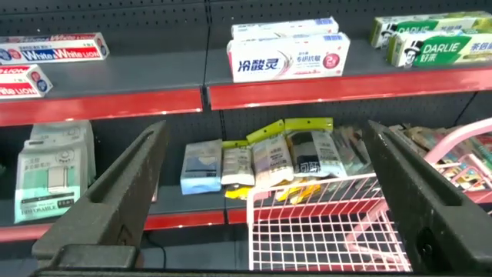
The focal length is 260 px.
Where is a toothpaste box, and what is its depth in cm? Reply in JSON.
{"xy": [78, 47], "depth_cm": 50.1}
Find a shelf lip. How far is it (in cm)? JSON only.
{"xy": [433, 81], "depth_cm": 45.2}
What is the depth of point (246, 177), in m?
0.76
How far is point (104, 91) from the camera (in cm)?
42.5
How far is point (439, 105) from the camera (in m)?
0.90
